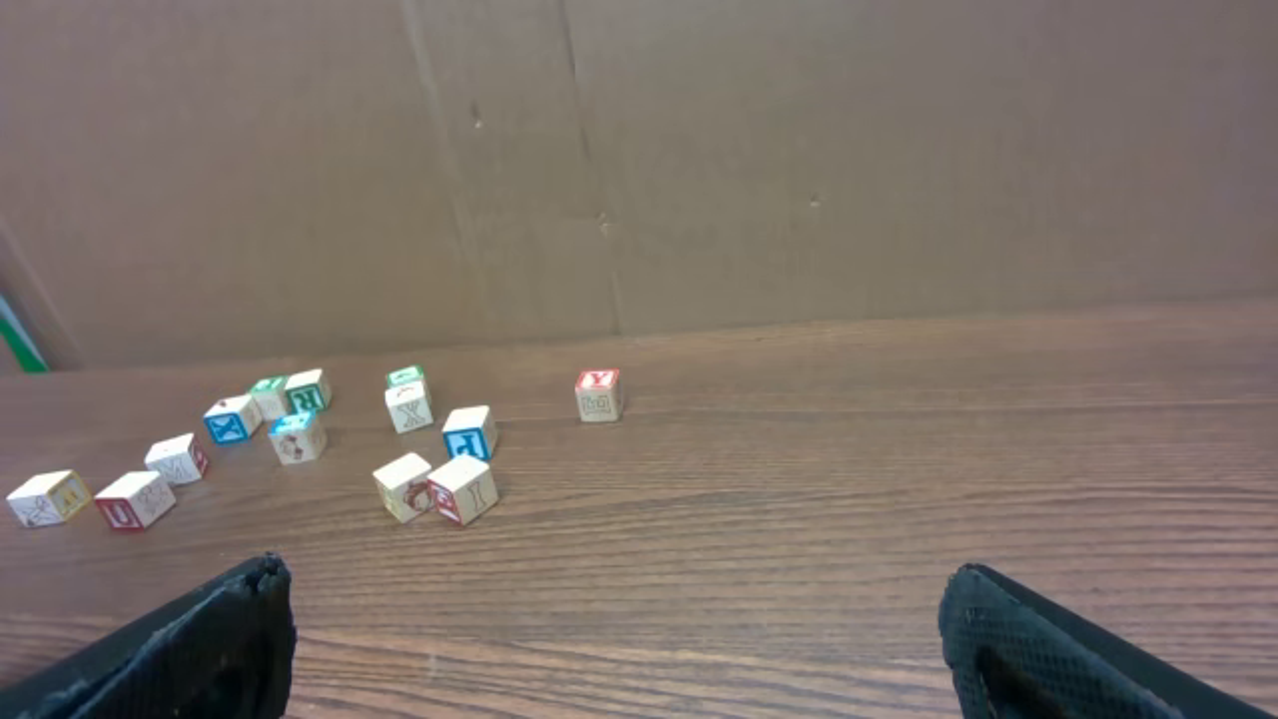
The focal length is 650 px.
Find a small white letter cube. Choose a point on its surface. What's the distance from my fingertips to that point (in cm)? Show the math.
Where the fingertips would meet: at (632, 594), depth ≈ 9.5 cm
Small white letter cube: at (402, 478), depth ≈ 42.5 cm
Forward = object depth - fingertip depth = 42.5 - 9.5 = 33.0 cm
Right of the fingertips ≈ -15.2 cm
Down from the fingertips ≈ 4.5 cm
Straight-line distance = √(forward² + right² + down²) = √(33.0² + (-15.2)² + 4.5²) = 36.6 cm
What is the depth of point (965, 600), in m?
0.090
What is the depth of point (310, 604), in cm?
37.4
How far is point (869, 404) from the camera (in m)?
0.473
